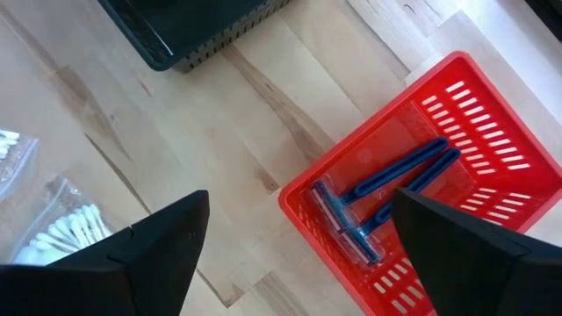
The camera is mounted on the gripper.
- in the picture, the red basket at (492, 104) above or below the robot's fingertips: above
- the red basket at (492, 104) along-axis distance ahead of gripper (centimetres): 9
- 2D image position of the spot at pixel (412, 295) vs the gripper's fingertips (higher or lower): lower
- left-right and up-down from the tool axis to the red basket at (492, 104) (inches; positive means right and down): (5, -1)
